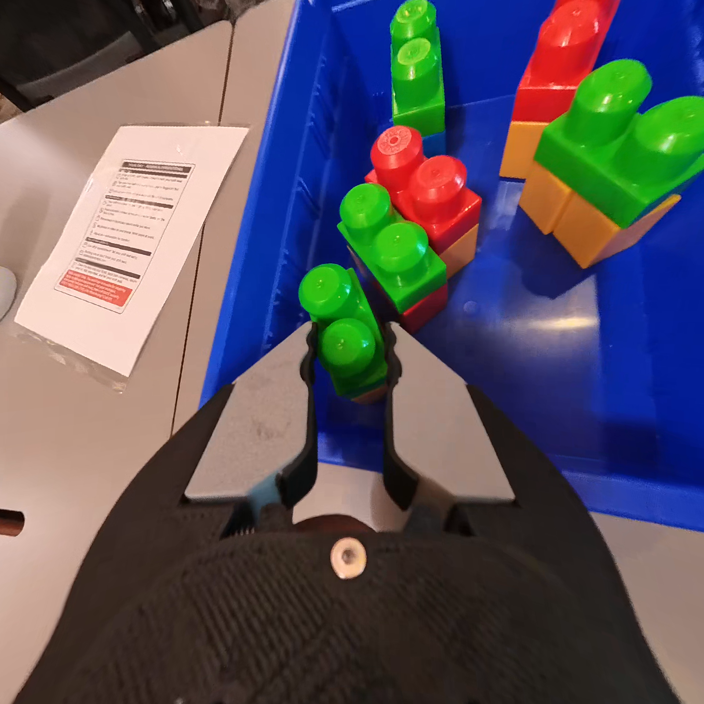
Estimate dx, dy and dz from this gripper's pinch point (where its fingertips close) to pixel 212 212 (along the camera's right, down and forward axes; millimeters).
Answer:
(-140, -126, 144)

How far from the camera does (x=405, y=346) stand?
4.41 inches

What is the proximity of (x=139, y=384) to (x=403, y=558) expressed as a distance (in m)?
0.29

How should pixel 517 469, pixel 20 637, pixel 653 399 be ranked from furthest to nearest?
1. pixel 20 637
2. pixel 653 399
3. pixel 517 469

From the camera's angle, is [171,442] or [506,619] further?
[171,442]

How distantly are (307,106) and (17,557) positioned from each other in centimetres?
42.8

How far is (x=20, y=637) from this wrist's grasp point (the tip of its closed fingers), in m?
0.37

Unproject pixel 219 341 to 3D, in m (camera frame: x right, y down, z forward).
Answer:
(-0.058, -0.004, 0.128)

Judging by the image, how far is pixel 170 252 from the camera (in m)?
0.30

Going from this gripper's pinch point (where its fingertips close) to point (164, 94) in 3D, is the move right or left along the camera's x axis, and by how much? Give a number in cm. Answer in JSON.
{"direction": "left", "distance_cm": 23.8}

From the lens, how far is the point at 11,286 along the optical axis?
1.179 ft

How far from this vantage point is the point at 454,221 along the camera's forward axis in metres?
0.15

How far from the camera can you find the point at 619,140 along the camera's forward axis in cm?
13.7

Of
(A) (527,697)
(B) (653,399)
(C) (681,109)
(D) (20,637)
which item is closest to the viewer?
(A) (527,697)

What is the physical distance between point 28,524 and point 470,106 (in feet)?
1.71

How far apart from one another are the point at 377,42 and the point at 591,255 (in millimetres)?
207

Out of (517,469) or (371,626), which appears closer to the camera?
(371,626)

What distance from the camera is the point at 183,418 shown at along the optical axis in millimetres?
244

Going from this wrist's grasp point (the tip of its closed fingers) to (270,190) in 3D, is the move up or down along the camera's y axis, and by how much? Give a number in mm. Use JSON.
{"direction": "up", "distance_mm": 67}

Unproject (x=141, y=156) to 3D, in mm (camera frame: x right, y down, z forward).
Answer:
(-254, -236, 356)

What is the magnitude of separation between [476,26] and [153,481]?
30.2 cm

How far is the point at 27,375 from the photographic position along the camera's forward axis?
1.035ft

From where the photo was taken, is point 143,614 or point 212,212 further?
point 212,212

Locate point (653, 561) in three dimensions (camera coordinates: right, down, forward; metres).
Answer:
(0.146, 0.101, 0.143)

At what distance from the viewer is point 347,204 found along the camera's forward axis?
151 mm

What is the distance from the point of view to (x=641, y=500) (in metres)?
0.11
